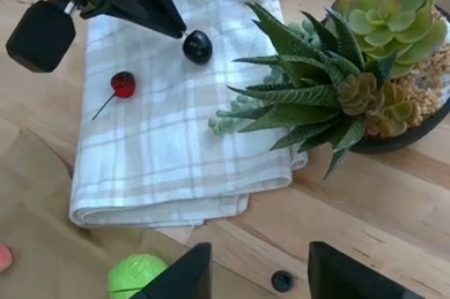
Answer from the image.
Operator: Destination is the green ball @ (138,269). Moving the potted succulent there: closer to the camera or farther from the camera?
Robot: Farther
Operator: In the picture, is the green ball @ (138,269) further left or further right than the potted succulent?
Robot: Left
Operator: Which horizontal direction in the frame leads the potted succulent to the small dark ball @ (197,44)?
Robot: Left
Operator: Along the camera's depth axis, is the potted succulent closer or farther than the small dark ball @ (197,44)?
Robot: Closer
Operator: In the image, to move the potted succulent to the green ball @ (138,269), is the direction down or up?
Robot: Down
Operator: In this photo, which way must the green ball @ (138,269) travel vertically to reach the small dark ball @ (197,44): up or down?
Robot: Up
